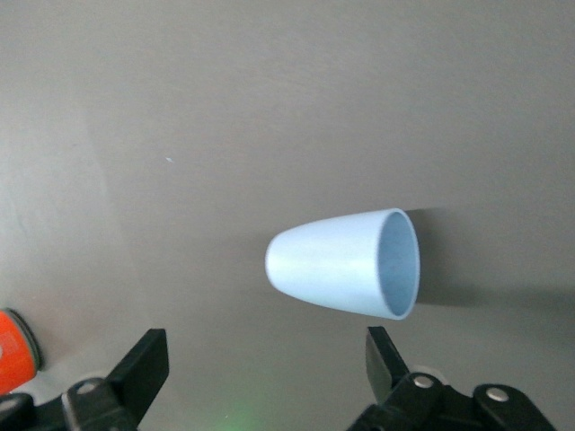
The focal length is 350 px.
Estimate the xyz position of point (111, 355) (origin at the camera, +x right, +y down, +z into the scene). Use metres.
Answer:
(-0.309, 0.235, 0.597)

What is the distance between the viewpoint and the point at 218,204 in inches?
14.55

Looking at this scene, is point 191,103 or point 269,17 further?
point 191,103

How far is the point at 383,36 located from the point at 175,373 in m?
0.500

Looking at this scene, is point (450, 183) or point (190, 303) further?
point (190, 303)

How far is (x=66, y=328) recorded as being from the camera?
66.4 centimetres

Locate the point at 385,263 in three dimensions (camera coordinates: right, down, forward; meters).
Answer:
(0.070, 0.032, 0.255)

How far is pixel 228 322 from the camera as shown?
0.414 m

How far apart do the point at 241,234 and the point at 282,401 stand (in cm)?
20.3

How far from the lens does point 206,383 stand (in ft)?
1.553

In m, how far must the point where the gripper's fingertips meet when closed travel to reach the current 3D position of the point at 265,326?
0.226

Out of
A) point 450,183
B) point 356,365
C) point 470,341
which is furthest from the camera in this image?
point 356,365

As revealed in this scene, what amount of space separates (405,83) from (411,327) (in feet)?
0.638

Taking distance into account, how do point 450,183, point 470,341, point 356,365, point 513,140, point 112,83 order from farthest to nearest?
1. point 112,83
2. point 356,365
3. point 470,341
4. point 450,183
5. point 513,140

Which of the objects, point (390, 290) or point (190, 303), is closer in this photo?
point (390, 290)

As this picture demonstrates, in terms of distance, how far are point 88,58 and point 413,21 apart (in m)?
0.377

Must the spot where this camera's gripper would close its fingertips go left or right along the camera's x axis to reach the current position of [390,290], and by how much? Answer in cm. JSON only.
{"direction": "right", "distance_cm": 8.1}

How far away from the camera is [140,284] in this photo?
48.8 cm

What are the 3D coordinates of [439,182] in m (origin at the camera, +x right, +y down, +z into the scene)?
(0.108, -0.027, 0.250)

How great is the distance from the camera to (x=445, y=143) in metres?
0.242

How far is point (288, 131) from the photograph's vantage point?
0.303 m

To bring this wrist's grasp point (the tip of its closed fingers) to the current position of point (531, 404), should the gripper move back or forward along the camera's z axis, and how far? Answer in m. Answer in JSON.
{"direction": "back", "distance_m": 0.070}

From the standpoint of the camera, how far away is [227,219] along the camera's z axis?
369 millimetres

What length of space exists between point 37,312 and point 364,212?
759mm

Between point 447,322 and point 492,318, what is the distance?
0.107 ft

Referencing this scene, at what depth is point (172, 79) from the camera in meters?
0.355

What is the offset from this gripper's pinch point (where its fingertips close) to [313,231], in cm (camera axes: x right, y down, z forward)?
(2.8, -5.3, 10.7)
